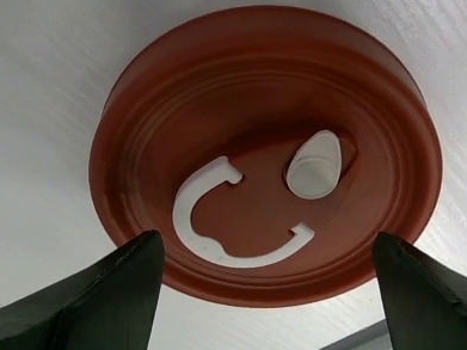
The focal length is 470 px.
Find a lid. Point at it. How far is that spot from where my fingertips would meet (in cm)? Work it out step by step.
Where the fingertips would meet: pixel (271, 244), depth ~ 14.9 cm
Lid: pixel (266, 136), depth ~ 13.8 cm
Ahead = object depth - fingertip depth = 13.8 - 14.9 = -1.1 cm
Right of the fingertips ~ -0.1 cm
Down from the fingertips ~ -3.3 cm
Straight-line distance = sqrt(ahead**2 + right**2 + down**2) = sqrt((-1.1)**2 + (-0.1)**2 + (-3.3)**2) = 3.5 cm
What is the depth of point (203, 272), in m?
0.179
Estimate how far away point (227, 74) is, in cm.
12.4
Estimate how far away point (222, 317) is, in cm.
22.2
